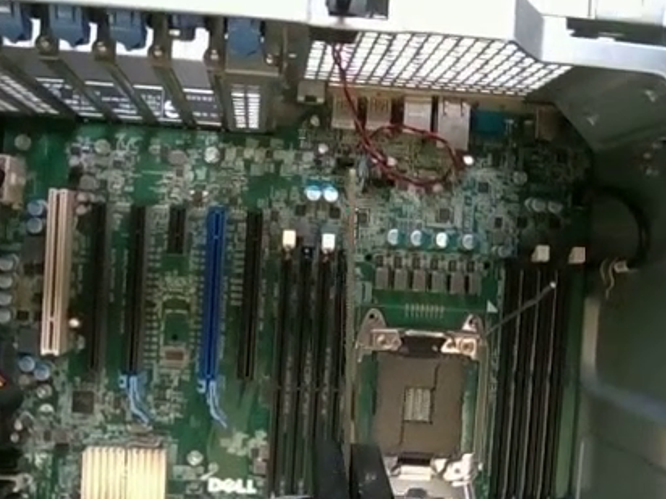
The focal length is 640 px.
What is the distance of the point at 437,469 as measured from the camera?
35.4 cm

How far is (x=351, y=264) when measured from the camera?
1.141 feet

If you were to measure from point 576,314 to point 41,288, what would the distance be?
0.296 m

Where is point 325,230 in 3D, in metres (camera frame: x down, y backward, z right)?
(-0.010, -0.344, -0.004)

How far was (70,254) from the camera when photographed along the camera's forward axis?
32.8 cm

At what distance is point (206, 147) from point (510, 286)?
0.184m

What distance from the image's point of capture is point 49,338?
0.320 metres

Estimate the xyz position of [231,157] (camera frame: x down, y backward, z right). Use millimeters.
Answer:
(-50, -345, -55)

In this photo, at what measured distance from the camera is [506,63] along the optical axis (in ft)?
0.895

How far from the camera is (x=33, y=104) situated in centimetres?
30.6

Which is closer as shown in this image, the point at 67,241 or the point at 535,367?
the point at 67,241

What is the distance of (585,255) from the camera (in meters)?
0.361

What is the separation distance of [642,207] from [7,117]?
0.330m

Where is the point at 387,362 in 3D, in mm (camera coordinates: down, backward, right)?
(63, -351, 30)

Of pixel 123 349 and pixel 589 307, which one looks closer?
pixel 123 349

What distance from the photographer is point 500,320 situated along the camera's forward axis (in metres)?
0.360

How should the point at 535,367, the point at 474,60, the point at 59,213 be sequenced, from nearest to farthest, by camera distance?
1. the point at 474,60
2. the point at 59,213
3. the point at 535,367

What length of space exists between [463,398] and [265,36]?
0.226 meters

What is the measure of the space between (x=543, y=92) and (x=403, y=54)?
0.086 m

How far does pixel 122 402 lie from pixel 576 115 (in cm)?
26.9

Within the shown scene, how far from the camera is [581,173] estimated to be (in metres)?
0.368

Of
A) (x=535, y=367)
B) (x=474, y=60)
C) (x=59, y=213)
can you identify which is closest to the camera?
(x=474, y=60)

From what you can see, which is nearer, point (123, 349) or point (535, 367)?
point (123, 349)
